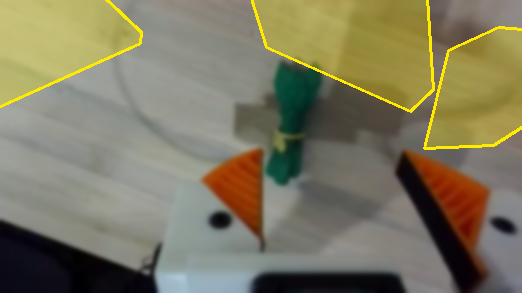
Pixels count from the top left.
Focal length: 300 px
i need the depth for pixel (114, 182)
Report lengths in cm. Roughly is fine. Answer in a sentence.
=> That's 31 cm.
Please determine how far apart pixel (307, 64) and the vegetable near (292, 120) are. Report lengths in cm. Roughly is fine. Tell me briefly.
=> Roughly 4 cm in a straight line.
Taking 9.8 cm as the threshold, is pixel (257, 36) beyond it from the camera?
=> yes
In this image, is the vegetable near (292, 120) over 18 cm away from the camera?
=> yes
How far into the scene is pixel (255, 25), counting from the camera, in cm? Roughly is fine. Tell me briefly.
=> Depth: 22 cm.
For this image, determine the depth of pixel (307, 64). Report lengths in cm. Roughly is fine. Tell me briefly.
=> Looks like 22 cm.
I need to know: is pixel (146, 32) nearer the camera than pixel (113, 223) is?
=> yes
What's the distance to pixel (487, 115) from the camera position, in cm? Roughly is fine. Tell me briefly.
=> 22 cm, roughly.
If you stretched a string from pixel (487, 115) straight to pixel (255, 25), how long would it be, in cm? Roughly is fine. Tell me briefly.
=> roughly 18 cm
